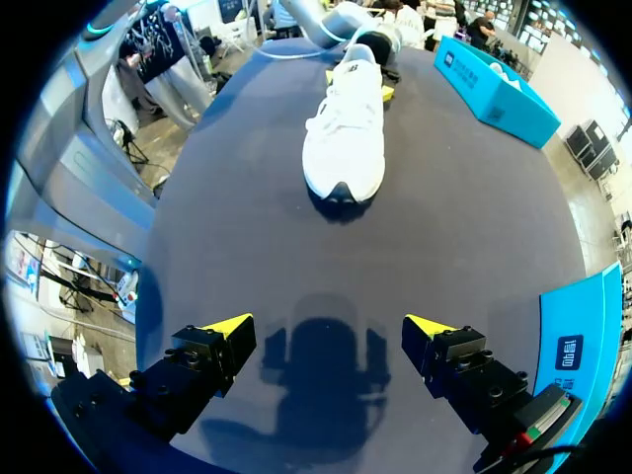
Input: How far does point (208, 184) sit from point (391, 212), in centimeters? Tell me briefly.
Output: The direct distance between point (391, 212) and point (208, 184) works out to 26 cm.
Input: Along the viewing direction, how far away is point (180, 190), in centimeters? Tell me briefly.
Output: In this image, the depth of point (180, 190) is roughly 26 cm.
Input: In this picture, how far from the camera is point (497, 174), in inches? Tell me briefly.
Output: Point (497, 174) sits 11 in from the camera.
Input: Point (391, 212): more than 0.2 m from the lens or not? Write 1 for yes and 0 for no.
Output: 1
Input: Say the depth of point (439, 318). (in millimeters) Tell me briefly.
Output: The estimated depth of point (439, 318) from the camera is 204 mm.
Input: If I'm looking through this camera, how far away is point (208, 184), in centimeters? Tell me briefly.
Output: The estimated depth of point (208, 184) from the camera is 27 cm.
